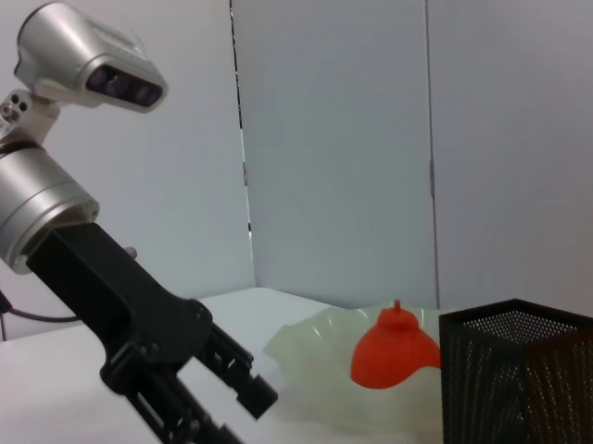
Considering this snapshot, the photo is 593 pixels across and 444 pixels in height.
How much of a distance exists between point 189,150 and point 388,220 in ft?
1.22

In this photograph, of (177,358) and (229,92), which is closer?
(177,358)

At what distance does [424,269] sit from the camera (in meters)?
0.72

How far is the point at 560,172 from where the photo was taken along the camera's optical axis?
1.846 feet

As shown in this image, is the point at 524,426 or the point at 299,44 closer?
the point at 524,426

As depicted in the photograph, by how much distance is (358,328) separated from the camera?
1.923ft

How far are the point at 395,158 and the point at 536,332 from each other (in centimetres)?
38.3

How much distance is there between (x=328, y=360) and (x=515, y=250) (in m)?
0.24

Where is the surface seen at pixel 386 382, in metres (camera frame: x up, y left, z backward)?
(-0.135, -0.071, -0.475)

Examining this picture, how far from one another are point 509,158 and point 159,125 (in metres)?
0.54

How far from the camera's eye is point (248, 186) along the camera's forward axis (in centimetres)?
99.2

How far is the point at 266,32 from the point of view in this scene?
89.4cm

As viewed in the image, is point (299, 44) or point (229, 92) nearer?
point (299, 44)

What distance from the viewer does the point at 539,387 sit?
323 millimetres

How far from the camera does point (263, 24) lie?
2.945ft

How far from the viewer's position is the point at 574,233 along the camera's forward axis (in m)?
0.56

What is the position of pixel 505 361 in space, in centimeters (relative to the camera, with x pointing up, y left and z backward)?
(-8.0, -11.7, -32.7)
